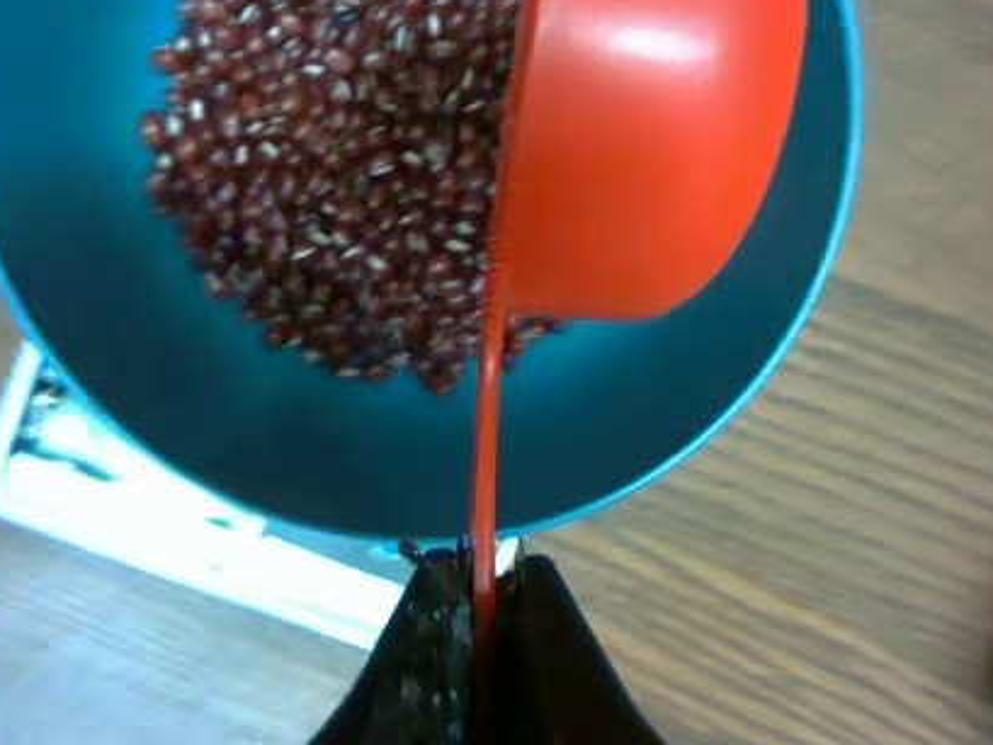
Move the end effector until it points at the scoop — how far in each direction, sideways and vertical (centimeters)? right 1.8, up 6.4
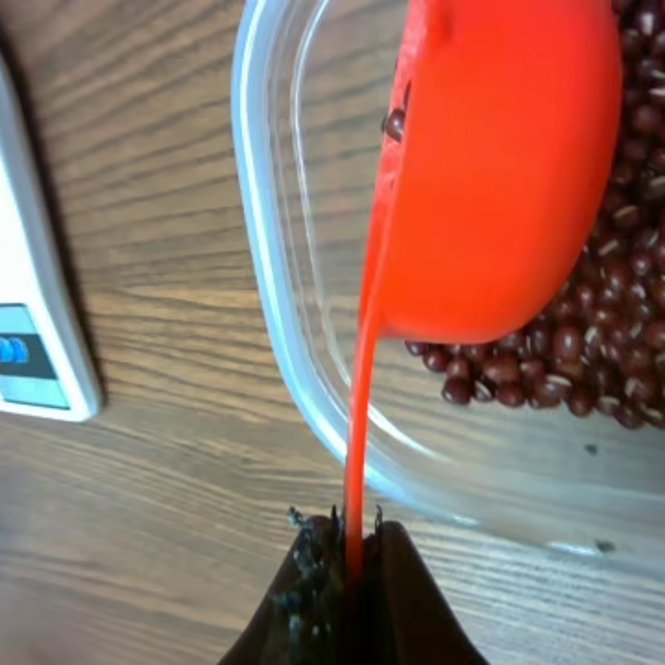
Move the end effector until it points at the scoop — how far in each direction, sideways and vertical (centimeters)? right 2.0, up 6.2
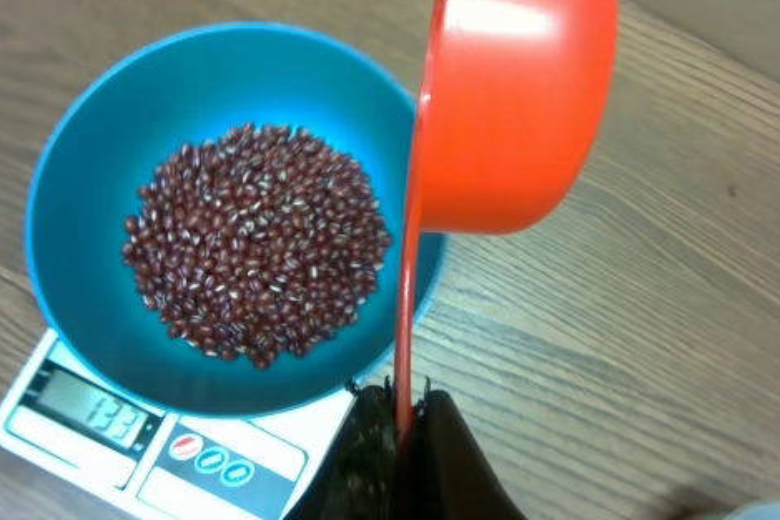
Move the end effector until it points at the blue bowl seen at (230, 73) — how far in each direction, sideways and vertical (centimeters)? left 9.3, up 2.7
